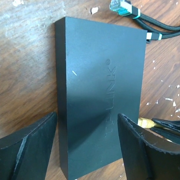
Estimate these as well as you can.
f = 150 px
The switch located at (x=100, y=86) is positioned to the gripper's right.
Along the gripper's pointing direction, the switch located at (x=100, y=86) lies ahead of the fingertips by 2 centimeters.
